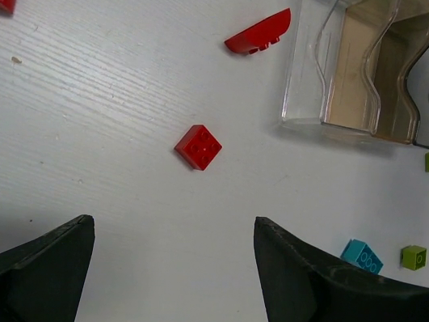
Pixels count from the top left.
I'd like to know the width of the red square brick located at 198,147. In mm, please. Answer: 36 mm.
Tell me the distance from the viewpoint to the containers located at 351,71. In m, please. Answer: 0.404 m.
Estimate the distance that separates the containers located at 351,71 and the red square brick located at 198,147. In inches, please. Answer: 9.9 in.
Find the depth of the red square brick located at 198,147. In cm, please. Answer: 30.0 cm.
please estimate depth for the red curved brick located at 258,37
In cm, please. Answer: 29.8 cm.
